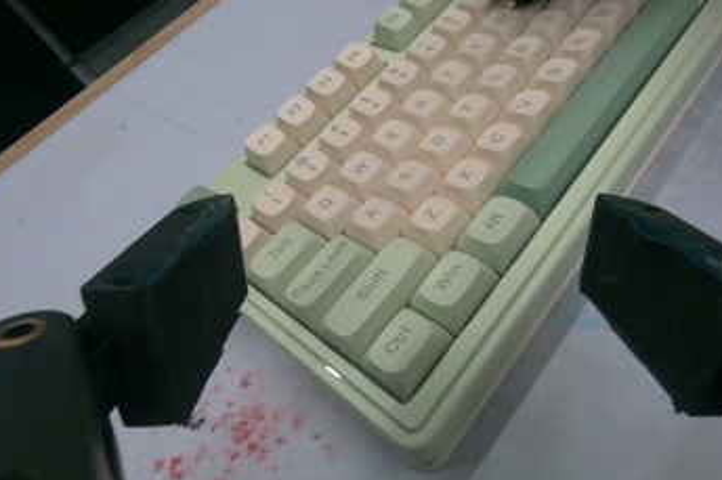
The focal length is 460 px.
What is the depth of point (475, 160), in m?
0.15
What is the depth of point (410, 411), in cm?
12.1
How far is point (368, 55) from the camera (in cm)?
20.1
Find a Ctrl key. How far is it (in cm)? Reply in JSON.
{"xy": [401, 359], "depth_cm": 12.3}
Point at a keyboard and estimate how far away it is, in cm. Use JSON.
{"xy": [418, 175], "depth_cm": 15.8}
